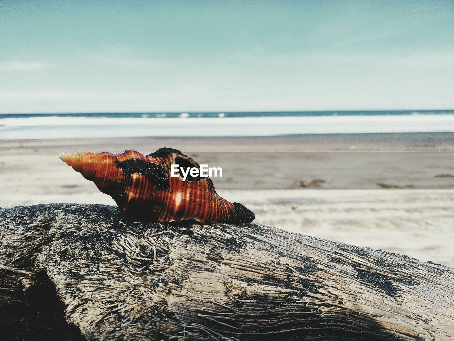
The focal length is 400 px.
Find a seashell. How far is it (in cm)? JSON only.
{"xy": [156, 186], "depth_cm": 18.5}
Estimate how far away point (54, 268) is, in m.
0.157
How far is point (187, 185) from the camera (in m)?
0.189
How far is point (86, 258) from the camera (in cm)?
16.2
